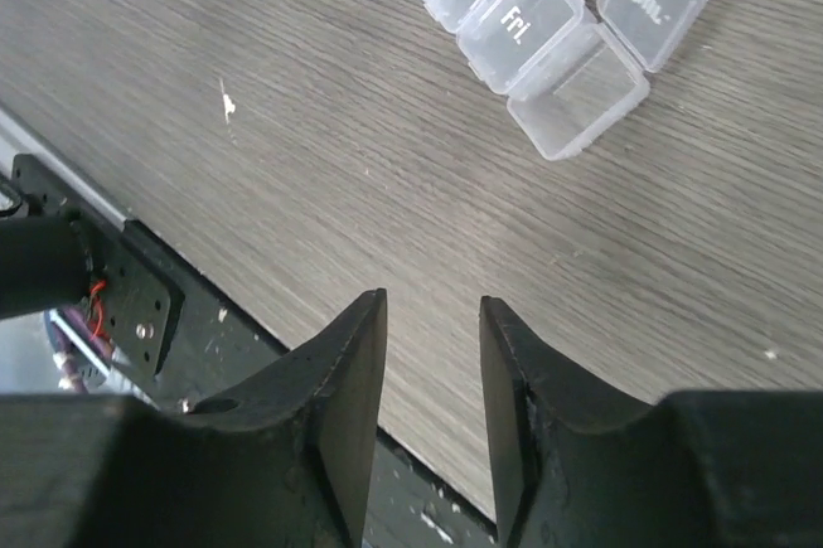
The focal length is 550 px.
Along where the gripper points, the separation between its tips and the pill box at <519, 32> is 8.6 cm.
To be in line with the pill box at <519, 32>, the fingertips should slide 2.9 cm right.
